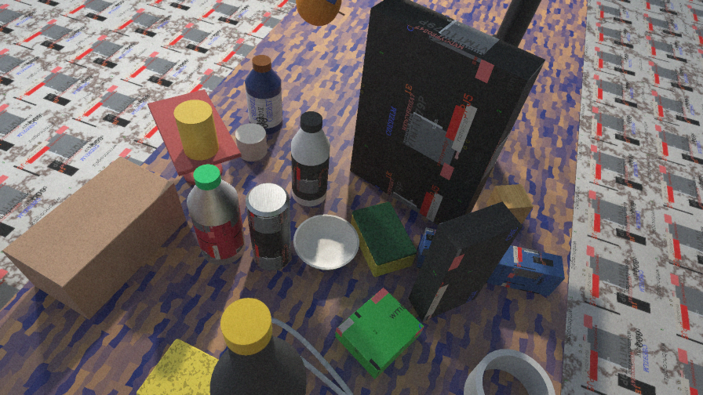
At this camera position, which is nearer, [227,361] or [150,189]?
[227,361]

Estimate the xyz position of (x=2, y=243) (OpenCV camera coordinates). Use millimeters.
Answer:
(-1192, 157, 1547)

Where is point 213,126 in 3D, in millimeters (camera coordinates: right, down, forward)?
(-184, -94, 601)

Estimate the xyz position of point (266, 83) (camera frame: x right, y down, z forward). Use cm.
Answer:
(-13.8, -18.5, 73.2)

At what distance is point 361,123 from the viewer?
679 mm

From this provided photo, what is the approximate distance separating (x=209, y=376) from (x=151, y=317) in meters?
0.12

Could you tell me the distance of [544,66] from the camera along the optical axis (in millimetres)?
1027

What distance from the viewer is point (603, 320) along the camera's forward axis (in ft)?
5.14

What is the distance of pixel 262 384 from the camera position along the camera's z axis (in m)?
0.32

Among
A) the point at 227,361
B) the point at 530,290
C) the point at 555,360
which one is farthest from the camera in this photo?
the point at 530,290

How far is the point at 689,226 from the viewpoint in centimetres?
187.7

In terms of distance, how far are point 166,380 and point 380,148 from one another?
0.42m

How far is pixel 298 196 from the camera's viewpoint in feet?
2.30

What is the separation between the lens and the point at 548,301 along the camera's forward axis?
0.65 meters

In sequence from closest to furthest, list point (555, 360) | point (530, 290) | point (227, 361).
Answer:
point (227, 361) → point (555, 360) → point (530, 290)

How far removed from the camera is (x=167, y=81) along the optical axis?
2.17 metres

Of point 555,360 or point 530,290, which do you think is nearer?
point 555,360

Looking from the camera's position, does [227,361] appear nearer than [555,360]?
Yes

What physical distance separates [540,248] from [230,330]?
56.6cm

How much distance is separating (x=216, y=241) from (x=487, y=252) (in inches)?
13.35

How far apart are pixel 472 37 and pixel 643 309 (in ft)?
5.01

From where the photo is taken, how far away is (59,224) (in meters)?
0.55

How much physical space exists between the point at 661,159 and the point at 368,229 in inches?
81.59
